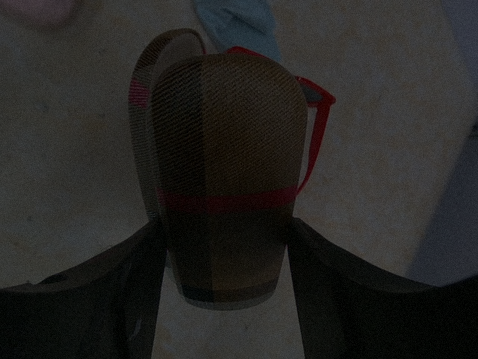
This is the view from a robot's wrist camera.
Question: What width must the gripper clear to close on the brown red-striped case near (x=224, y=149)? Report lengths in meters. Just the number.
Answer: 0.069

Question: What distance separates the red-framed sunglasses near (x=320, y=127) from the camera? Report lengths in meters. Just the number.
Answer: 0.348

